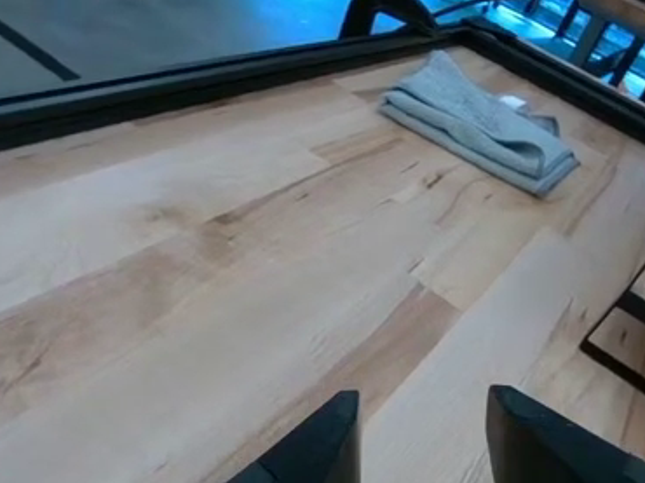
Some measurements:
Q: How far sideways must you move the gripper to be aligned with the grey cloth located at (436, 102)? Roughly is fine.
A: 0.04m right.
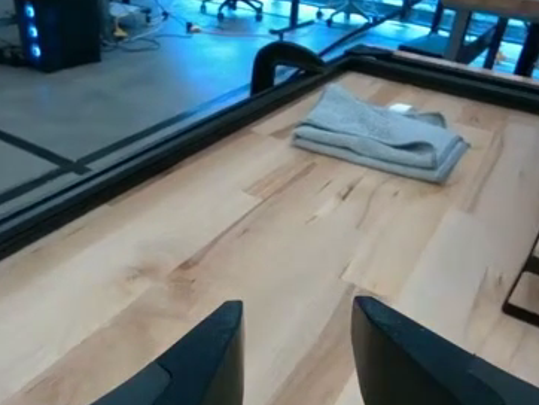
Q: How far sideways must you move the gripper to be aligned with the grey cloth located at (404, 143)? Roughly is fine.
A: 0.14m right.
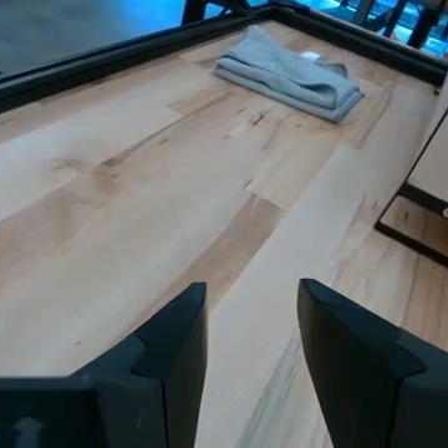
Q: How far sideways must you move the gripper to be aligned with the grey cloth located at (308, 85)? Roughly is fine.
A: 0.09m right.
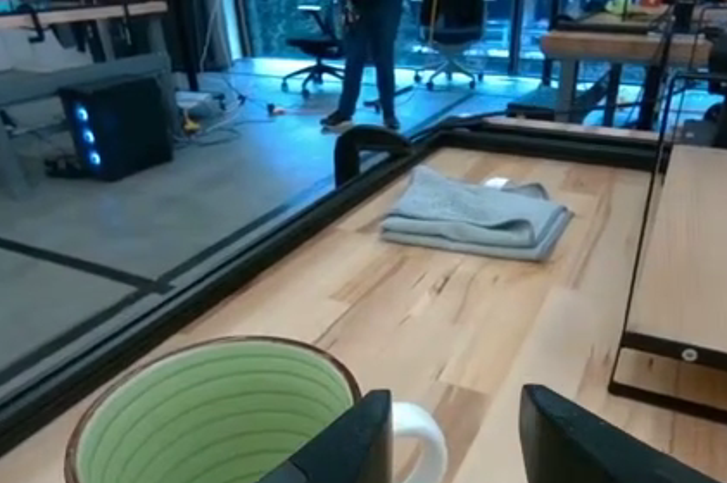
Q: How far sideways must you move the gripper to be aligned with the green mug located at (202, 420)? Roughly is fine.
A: 0.09m left.
